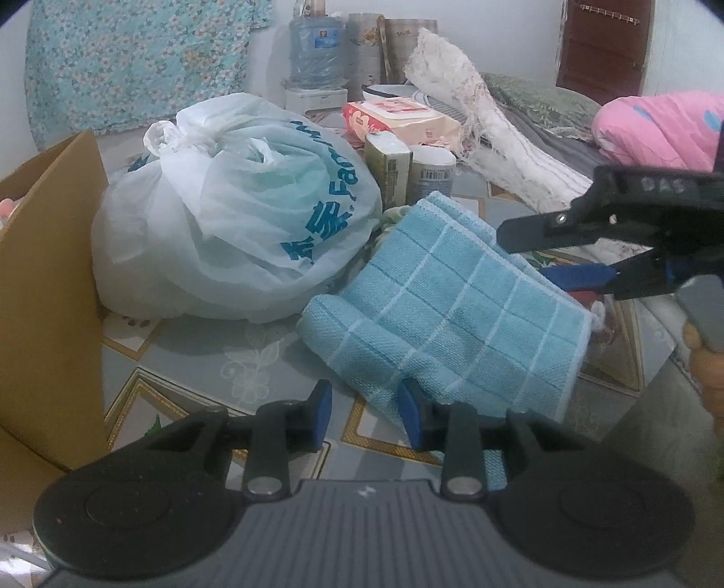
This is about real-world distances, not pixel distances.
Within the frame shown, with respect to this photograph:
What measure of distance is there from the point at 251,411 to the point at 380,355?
0.250 feet

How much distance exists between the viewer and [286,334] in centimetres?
20.7

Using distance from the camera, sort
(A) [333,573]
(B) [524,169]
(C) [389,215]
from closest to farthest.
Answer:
(A) [333,573]
(C) [389,215]
(B) [524,169]

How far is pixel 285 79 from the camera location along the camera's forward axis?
4.824 ft

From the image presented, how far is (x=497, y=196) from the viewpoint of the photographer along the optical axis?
337 mm

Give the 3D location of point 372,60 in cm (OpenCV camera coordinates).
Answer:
(3.2, -132.7, 144.1)

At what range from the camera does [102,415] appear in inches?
5.85

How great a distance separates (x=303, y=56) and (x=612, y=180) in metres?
1.733

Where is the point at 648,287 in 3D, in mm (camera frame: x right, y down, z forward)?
(170, -13, 150)

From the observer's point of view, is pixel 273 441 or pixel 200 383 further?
pixel 200 383

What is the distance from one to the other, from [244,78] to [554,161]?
5.625ft

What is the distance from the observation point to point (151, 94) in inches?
46.92

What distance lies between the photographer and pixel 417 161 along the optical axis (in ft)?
0.837

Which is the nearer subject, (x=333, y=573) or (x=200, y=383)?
(x=333, y=573)

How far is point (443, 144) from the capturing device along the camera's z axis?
389 millimetres

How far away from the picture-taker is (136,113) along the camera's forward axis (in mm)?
1215

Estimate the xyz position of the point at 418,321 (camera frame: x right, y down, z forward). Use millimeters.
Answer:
(27, 6, 175)

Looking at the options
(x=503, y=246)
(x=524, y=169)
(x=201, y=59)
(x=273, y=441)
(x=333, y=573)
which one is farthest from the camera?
(x=201, y=59)

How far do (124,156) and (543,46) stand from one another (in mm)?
3034

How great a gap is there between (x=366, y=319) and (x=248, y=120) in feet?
0.561

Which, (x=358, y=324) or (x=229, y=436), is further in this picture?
(x=358, y=324)

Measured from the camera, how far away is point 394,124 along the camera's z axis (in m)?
0.368

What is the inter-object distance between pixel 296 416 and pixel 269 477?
0.114 ft
